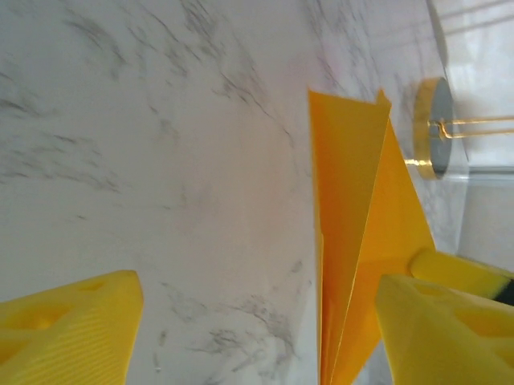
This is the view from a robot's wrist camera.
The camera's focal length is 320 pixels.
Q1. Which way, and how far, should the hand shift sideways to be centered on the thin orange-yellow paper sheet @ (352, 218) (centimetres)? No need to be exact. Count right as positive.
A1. +4

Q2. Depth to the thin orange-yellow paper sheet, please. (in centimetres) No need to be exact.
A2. 15

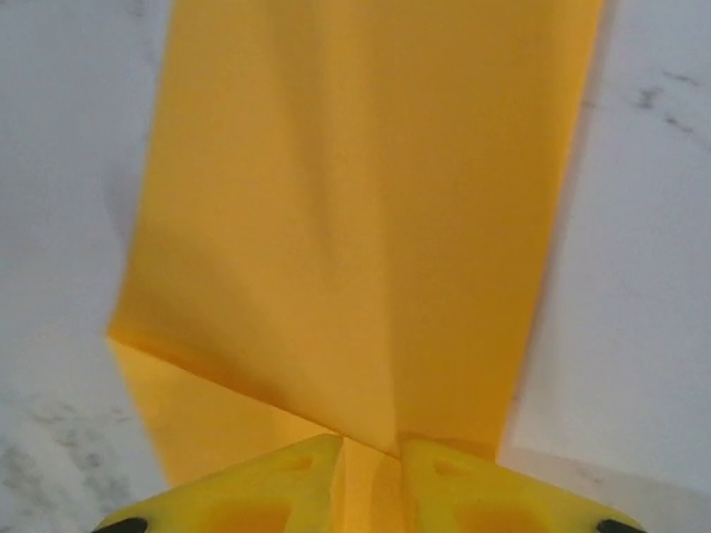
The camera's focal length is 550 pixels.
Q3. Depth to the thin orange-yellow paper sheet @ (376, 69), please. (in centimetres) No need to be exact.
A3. 10

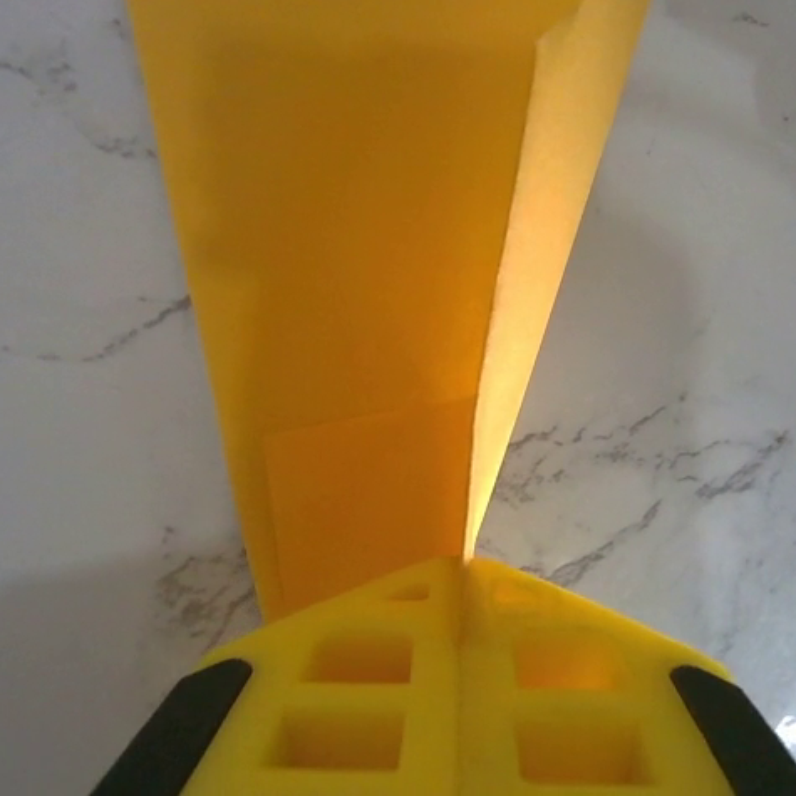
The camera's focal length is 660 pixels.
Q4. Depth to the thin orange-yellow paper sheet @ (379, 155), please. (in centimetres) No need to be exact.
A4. 10

